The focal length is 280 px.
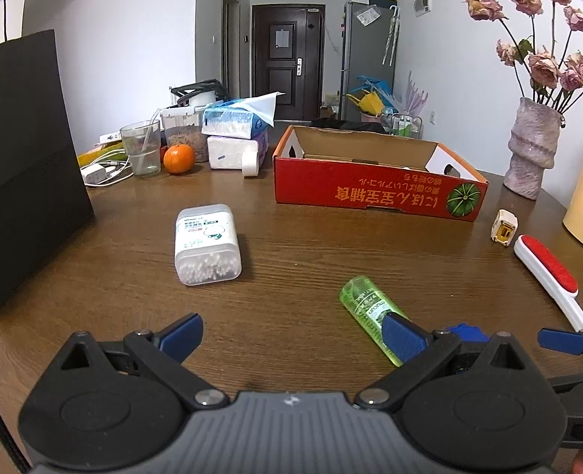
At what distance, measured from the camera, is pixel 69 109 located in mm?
2419

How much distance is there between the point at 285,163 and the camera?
14.66 inches

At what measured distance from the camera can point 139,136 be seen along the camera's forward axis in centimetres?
46.9

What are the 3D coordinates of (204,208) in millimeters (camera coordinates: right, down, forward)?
(-97, -32, 304)

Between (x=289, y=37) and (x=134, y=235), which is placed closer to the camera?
(x=134, y=235)

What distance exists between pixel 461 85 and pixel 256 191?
5.022 ft

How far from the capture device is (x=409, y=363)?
0.234ft

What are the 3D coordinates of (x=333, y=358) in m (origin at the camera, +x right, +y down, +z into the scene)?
(0.032, 0.095, 0.204)

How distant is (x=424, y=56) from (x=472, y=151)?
1.106 metres

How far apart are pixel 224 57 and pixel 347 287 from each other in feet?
12.379

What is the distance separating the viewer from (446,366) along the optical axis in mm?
76

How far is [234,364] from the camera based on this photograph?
0.197m

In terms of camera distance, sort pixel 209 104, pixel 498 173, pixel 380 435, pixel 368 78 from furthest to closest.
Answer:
pixel 368 78 > pixel 498 173 > pixel 209 104 > pixel 380 435

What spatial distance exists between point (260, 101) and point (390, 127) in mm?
1730

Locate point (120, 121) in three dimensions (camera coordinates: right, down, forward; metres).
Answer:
(-1.906, -1.306, 2.540)

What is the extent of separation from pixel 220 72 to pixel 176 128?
314.8 cm

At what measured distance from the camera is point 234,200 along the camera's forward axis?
419 mm

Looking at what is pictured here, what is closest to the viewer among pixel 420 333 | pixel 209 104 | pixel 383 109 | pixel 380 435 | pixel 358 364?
pixel 380 435

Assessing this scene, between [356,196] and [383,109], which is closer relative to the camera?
[356,196]

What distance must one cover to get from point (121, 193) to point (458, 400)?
0.553 meters

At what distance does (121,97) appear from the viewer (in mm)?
2383

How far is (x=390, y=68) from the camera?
2.521m
